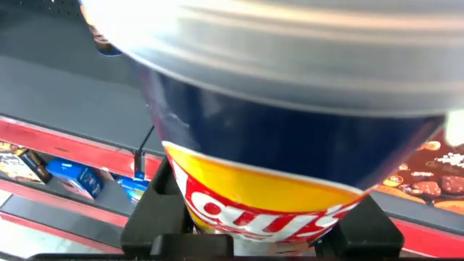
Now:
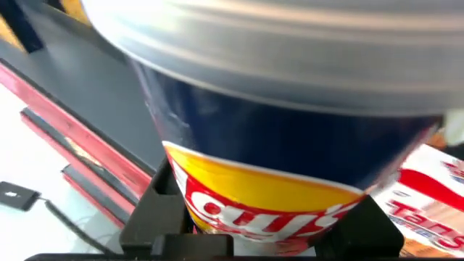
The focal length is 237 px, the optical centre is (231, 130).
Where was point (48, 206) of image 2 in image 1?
out of view
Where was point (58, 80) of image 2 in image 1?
out of view
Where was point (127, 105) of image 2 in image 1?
[49, 99]
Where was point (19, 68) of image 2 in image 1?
out of view
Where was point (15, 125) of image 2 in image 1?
out of view
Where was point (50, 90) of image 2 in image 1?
out of view
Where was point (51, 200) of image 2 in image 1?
out of view
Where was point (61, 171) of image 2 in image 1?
out of view
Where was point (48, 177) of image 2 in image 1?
out of view
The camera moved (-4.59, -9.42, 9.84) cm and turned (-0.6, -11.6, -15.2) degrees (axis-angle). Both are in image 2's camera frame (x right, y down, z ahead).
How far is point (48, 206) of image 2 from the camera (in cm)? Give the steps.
Same point in image 1: out of view, so can't triangulate
Estimated depth ≈ 116.6 cm
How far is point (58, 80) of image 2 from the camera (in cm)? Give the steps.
Same point in image 1: out of view, so can't triangulate
Estimated depth ≈ 41.3 cm
